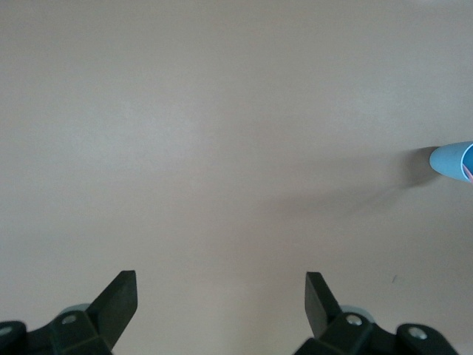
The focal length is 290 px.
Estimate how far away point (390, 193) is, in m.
0.61
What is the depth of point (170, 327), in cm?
64.9
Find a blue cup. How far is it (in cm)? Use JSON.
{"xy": [448, 158], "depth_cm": 53.4}
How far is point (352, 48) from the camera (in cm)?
57.2
